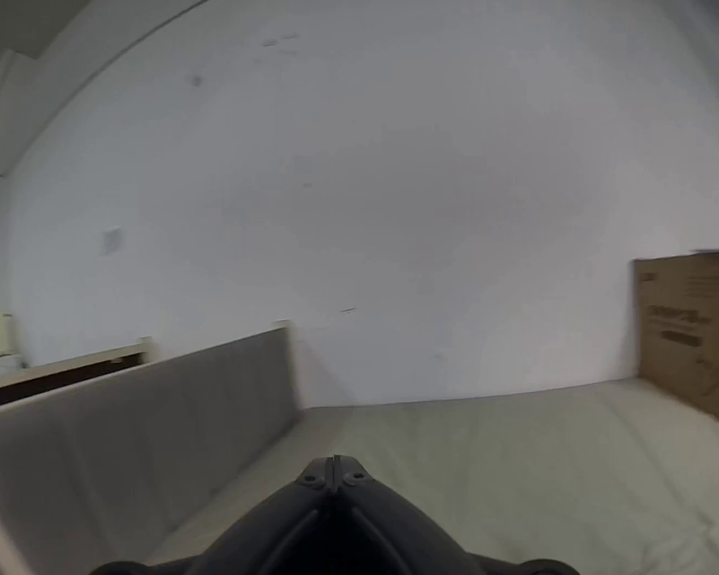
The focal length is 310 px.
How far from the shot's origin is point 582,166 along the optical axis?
105.8cm

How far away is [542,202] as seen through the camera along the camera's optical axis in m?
1.10

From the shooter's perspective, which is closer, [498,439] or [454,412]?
[498,439]

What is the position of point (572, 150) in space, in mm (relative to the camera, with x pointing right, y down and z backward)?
(907, -611, -1065)

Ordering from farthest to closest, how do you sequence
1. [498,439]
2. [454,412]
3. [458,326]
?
[458,326] → [454,412] → [498,439]

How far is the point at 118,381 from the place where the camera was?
1.454 feet

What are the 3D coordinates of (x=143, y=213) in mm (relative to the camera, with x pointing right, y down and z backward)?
(-1188, -461, -1441)

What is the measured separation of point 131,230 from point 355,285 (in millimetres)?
1341

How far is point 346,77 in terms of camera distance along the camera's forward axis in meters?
1.24

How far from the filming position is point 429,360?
1.17m

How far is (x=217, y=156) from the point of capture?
1.35 meters

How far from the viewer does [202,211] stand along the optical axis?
4.474 ft

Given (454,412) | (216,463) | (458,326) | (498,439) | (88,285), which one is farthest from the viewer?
(88,285)

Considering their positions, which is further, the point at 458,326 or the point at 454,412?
the point at 458,326

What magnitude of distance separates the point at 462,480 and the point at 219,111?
182.6 cm

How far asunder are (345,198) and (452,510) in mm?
1118

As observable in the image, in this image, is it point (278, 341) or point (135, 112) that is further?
point (135, 112)

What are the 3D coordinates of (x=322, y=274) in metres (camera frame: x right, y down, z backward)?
(-0.150, -0.052, -1.253)

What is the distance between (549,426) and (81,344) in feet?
8.78

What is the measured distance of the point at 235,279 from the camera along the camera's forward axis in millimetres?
1327

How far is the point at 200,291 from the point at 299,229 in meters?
0.58

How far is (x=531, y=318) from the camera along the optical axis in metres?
1.10

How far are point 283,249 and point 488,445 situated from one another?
1049 mm
